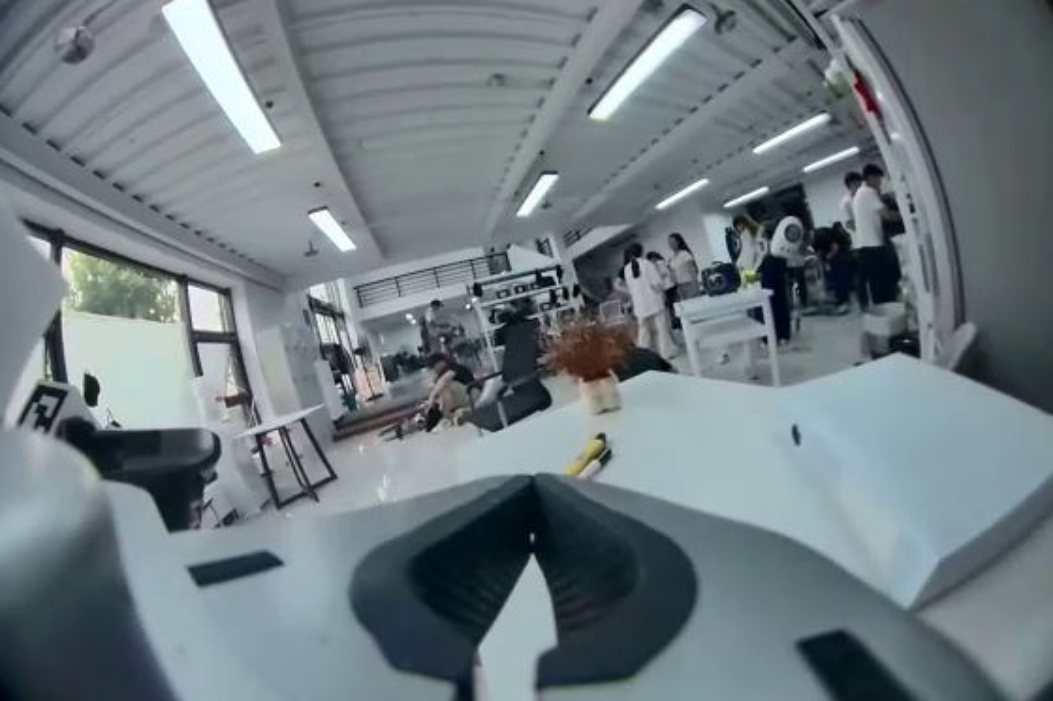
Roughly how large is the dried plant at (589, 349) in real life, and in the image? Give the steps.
Actual span ≈ 14.8 cm
Edge pixels: (560, 338), (621, 362)
Apparent span = √((621 − 560)² + (362 − 338)²) = 66 px
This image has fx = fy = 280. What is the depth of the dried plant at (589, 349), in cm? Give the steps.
Depth = focal length × actual span / apparent span = 280 × 14.8 / 66 = 62.8 cm
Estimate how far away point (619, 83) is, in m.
1.716
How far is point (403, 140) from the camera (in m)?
2.251
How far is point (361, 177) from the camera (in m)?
2.542
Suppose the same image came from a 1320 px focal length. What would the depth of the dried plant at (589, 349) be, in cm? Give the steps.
Depth = focal length × actual span / apparent span = 1320 × 14.8 / 66 = 296.0 cm
